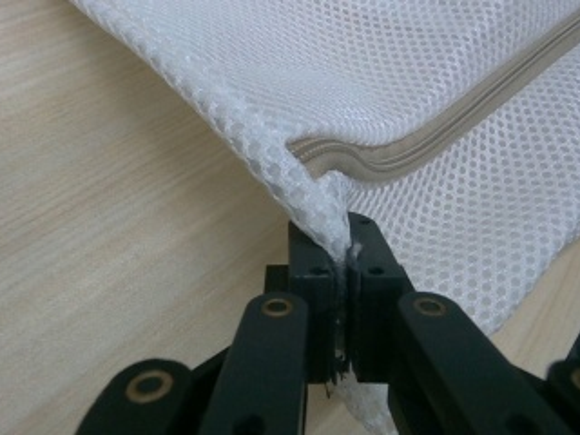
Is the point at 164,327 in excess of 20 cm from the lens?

No.

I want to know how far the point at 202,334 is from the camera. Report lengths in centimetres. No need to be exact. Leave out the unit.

12

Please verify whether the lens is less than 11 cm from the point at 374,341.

Yes.

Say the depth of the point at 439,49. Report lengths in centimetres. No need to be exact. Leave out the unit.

16

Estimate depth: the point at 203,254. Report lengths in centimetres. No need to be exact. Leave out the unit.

13

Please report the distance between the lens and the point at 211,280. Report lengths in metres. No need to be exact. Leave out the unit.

0.12

